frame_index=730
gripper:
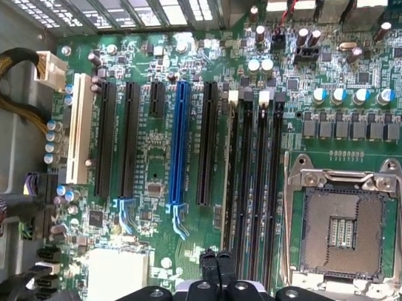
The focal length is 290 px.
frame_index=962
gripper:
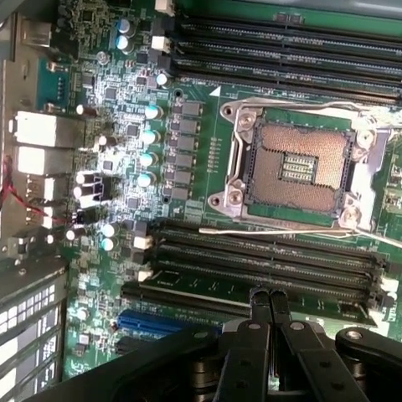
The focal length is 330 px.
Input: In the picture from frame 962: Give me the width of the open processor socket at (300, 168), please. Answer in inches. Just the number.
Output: 3
